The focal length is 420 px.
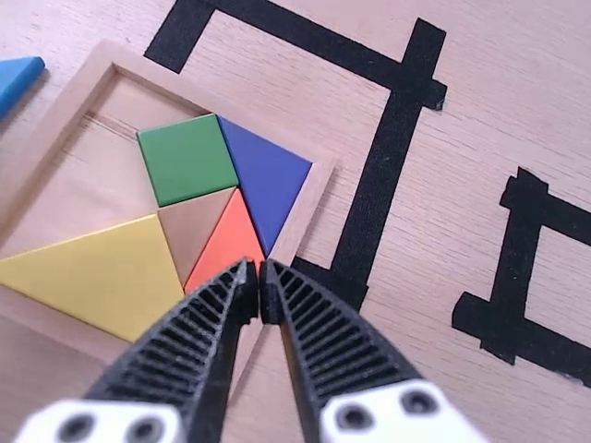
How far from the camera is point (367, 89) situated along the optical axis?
219mm

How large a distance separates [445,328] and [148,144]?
0.514ft

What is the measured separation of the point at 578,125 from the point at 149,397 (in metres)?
0.263

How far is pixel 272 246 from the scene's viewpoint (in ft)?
0.599

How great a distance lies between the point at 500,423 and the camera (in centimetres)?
18.7

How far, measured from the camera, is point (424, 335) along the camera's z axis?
0.191 metres

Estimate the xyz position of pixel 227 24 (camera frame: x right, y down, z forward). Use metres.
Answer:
(-0.032, -0.098, 0.214)

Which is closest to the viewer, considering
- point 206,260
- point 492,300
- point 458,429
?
point 458,429

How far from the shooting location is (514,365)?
0.195m

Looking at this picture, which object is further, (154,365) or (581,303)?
(581,303)

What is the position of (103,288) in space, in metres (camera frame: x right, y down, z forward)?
(-0.072, 0.028, 0.164)

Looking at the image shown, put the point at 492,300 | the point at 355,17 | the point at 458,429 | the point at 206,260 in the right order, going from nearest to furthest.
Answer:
the point at 458,429
the point at 206,260
the point at 492,300
the point at 355,17

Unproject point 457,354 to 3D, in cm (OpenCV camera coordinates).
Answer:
(7.6, 6.3, 19.1)

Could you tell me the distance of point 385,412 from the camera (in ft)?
0.242

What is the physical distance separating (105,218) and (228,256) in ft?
0.176

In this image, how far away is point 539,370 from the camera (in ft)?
0.645

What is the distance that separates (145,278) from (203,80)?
0.098 metres

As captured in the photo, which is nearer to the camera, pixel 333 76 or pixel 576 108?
pixel 333 76

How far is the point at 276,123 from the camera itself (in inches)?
8.04

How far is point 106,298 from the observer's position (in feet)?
0.536

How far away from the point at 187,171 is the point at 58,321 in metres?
0.077

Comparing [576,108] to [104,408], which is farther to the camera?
[576,108]

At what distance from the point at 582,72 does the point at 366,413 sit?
0.875 feet
